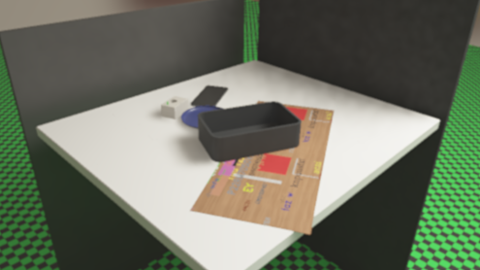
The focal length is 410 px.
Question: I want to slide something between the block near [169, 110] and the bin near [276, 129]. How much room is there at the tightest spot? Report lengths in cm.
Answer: 12.0

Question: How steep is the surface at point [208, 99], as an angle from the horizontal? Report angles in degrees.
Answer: 0

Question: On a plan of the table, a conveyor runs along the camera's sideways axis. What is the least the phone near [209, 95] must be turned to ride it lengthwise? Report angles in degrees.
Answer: 75

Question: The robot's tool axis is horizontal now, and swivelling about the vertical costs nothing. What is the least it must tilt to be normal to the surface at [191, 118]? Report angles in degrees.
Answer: 87

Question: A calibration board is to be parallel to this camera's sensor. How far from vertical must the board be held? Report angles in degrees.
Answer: 28

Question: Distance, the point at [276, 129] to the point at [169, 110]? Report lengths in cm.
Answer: 33.4

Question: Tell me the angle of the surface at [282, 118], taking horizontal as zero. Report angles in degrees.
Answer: 90

